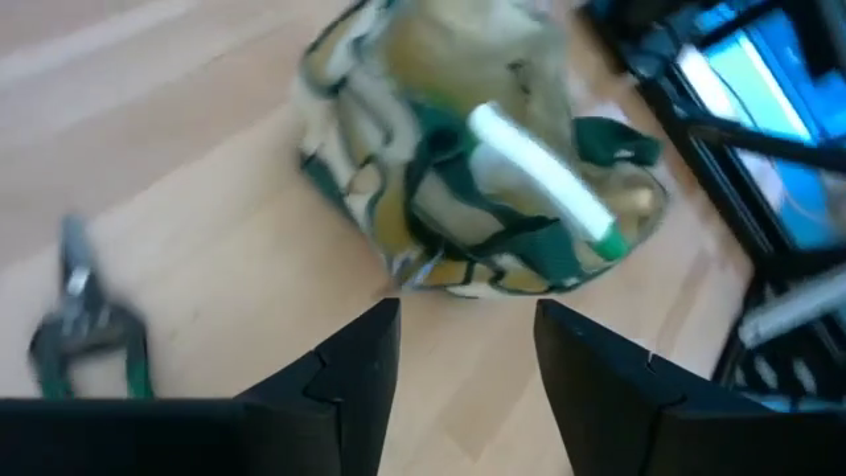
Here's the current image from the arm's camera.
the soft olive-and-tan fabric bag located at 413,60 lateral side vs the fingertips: Left
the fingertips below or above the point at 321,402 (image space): Above
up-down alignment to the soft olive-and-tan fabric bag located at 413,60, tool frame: Up 0.07 metres
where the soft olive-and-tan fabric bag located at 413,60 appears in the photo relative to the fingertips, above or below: Above
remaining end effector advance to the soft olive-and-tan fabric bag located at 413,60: 0.09 metres
